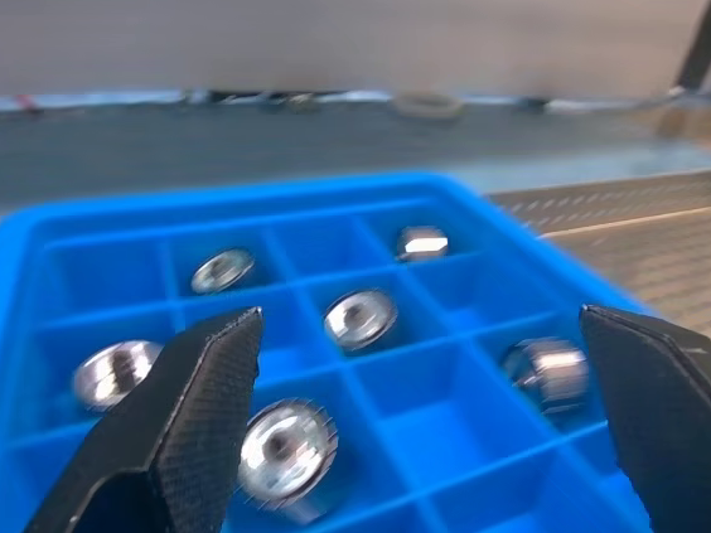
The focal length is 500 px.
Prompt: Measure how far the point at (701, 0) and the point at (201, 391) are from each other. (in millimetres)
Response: about 938 mm

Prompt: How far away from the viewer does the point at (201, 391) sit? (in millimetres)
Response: about 71 mm

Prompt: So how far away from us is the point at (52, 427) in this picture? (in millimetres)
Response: about 169 mm

